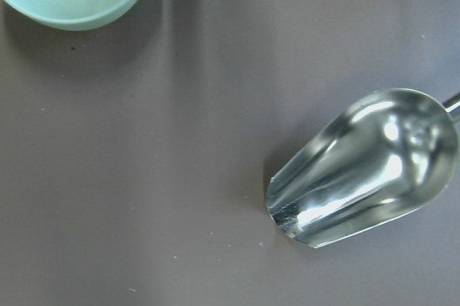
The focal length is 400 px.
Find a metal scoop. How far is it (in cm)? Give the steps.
Pixel: (363, 166)
Edges: (337, 118), (409, 212)
Size in pixels = sqrt((409 - 337)^2 + (212 - 118)^2) = 118 px
Actual size: about 9.5 cm
Distance = focal length * actual size / size in pixels = 400 * 9.5 / 118 = 32.2 cm
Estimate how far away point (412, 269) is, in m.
0.349
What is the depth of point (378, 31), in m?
0.344
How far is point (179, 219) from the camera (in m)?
0.349
